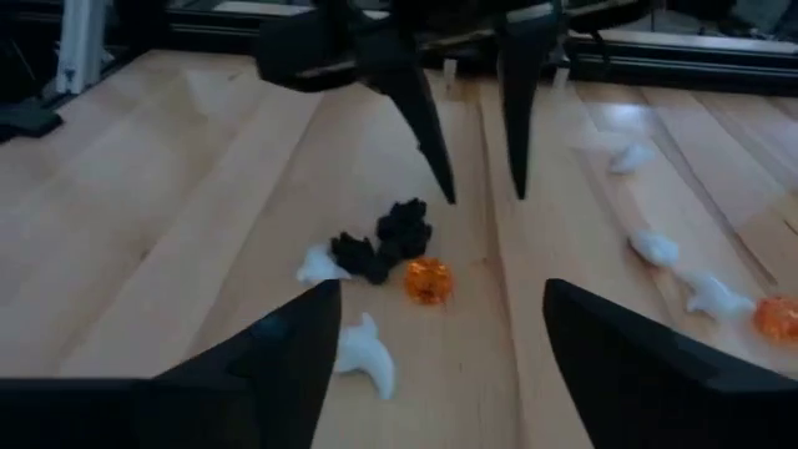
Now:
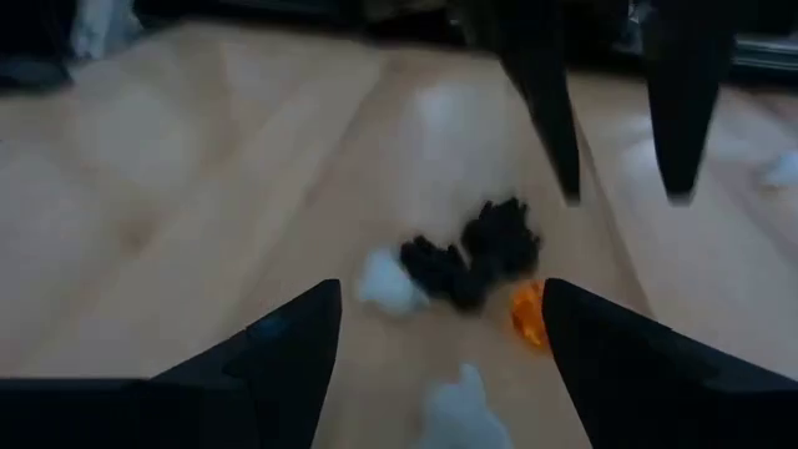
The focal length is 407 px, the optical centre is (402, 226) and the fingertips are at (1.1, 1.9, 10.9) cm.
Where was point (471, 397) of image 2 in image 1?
[367, 334]
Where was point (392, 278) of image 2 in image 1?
[323, 264]
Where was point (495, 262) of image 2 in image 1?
[395, 247]
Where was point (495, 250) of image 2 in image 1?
[396, 238]
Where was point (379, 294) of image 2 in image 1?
[314, 276]
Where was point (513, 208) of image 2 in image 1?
[414, 206]
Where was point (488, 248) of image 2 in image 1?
[391, 237]
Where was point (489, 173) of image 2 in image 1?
[400, 180]
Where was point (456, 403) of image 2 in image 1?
[356, 338]
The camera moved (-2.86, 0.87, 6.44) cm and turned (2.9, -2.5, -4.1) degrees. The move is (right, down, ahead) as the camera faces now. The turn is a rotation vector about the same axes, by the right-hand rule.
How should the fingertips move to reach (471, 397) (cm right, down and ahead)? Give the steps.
Same point in image 1: (367, 334)
Lens distortion: small
Without the rotation = (367, 334) rotated by (-2.9, 2.5, 4.1) degrees = (376, 354)
Parallax in x = 376 - 471 = -95 px
Pixels from centre = 376 - 402 = -26 px
Depth = (focal length * move right - pixels from centre * move ahead) / parallax = (407 * (-2.86) - (-26) * 6.44) / (-95) = (-1164.02 - (-167.44)) / (-95) = -996.58 / (-95) = 10.5 cm
Right of the camera = (x - centre x) * depth / focal length = (471 - 402) * 10.5 / 407 = 1.8 cm
Down from the camera = (y - centre y) * depth / focal length = (397 - 226) * 10.5 / 407 = 4.4 cm
From the fingertips = (right, down, depth) - fingertips = (1.8, 4.4, 10.5) - (1.1, 1.9, 10.9) = (0.7, 2.5, -0.4) cm
Between the fingers? no
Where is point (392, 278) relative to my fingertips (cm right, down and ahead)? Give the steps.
Same point in image 1: (323, 264)
Lens distortion: small
Without the rotation = (323, 264) rotated by (-2.9, 2.5, 4.1) degrees = (338, 279)
Parallax in x = 338 - 392 = -54 px
Pixels from centre = 338 - 402 = -64 px
Depth = (focal length * move right - pixels from centre * move ahead) / parallax = (407 * (-2.86) - (-64) * 6.44) / (-54) = (-1164.02 - (-412.16)) / (-54) = -751.86 / (-54) = 13.9 cm
Right of the camera = (x - centre x) * depth / focal length = (392 - 402) * 13.9 / 407 = -0.3 cm
Down from the camera = (y - centre y) * depth / focal length = (278 - 226) * 13.9 / 407 = 1.8 cm
From the fingertips = (right, down, depth) - fingertips = (-0.3, 1.8, 13.9) - (1.1, 1.9, 10.9) = (-1.4, -0.1, 3.0) cm
Between the fingers? no
